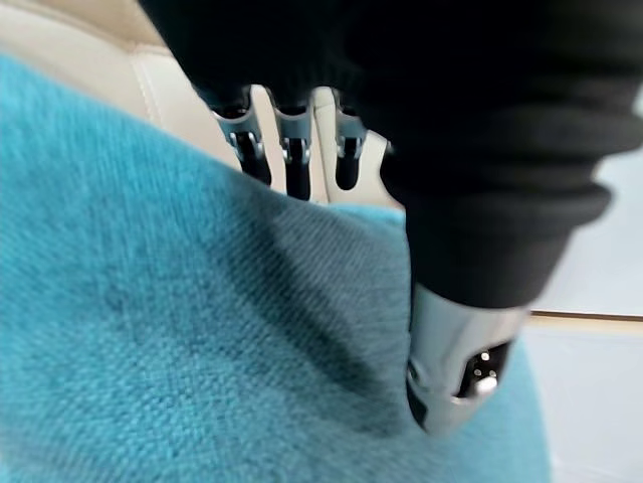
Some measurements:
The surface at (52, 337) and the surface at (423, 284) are 3.9 inches apart.
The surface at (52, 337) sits 3.2 inches from the camera.
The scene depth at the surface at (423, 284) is 3.0 inches.
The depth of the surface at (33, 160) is 3.6 inches.
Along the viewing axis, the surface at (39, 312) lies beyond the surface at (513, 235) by 1.0 inches.
